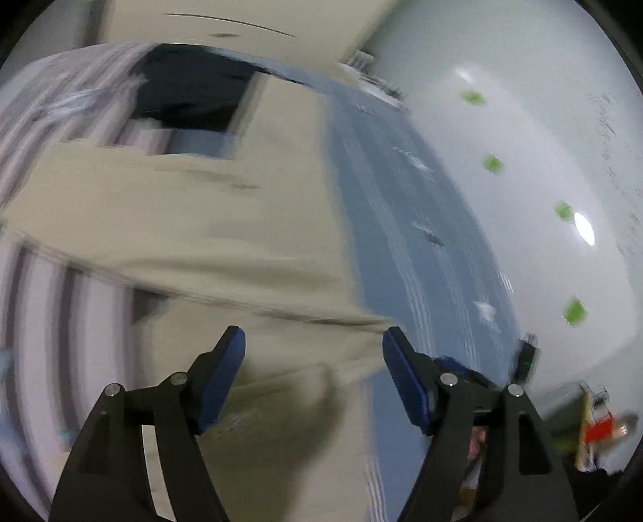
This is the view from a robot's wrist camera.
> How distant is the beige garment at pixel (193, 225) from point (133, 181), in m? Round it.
The direct distance between point (133, 181) and the beige garment at pixel (193, 225) works out to 0.13 metres.
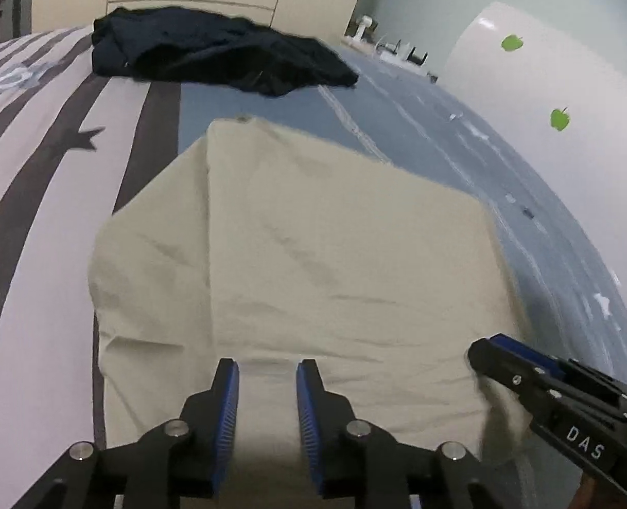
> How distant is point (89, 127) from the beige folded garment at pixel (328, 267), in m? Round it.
The direct distance between the beige folded garment at pixel (328, 267) and point (89, 127) works out to 0.27 metres.
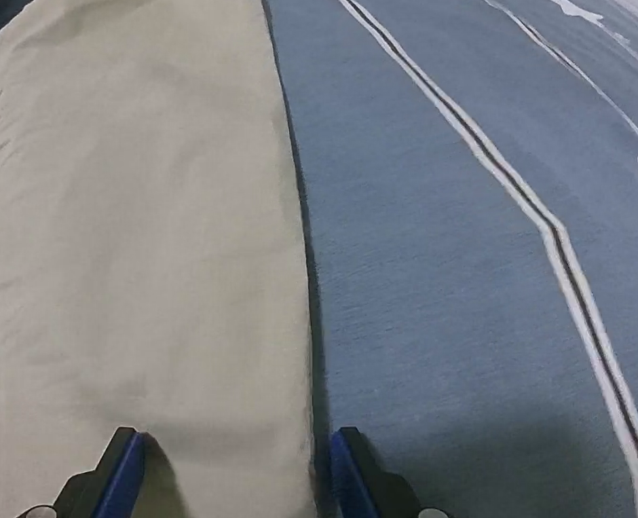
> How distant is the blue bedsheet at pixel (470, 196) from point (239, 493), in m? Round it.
The direct distance between point (239, 493) and the blue bedsheet at pixel (470, 196) works out to 0.16 metres.
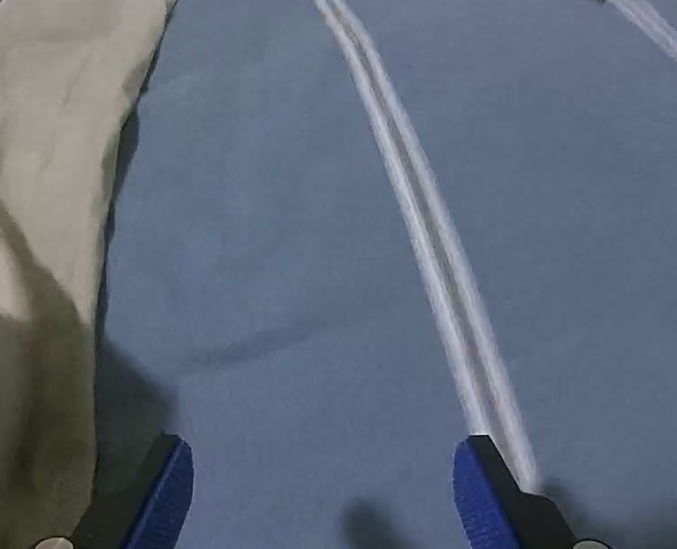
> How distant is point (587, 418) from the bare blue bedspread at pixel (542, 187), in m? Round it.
The direct distance between the bare blue bedspread at pixel (542, 187) and point (587, 418) works out to 0.11 metres.
